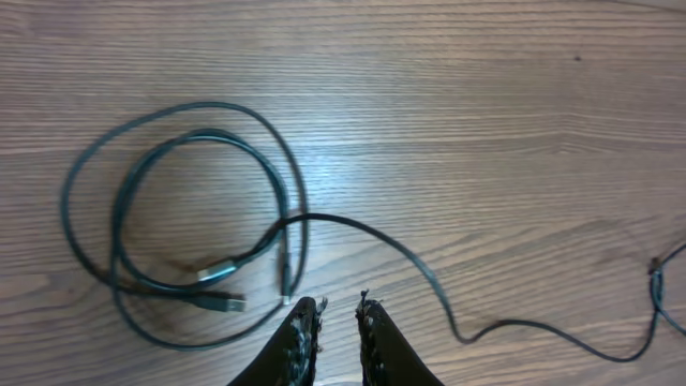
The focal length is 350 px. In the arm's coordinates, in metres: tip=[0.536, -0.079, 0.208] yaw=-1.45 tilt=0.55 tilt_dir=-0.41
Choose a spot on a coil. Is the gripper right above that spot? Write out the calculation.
Coil: at (193, 214)
Where the gripper would land: (268, 235)
Error right in the image: about -0.060 m
Error up in the image: about 0.017 m
Image right, in the arm's axes = (cos(yaw), sin(yaw)) = (cos(-1.45), sin(-1.45)) = (0.121, -0.993)
Image up, in the arm's axes = (-sin(yaw), cos(yaw)) = (0.993, 0.121)
Move = error right * image right + error up * image up = -0.060 * (0.121, -0.993) + 0.017 * (0.993, 0.121) = (0.010, 0.062) m
Goal = tip + move = (0.536, -0.079) + (0.010, 0.062) = (0.546, -0.017) m
Length of the move = sqrt(0.010^2 + 0.062^2) = 0.063 m
Lined up (within 0.02 m)? 0.063 >= 0.02, so no
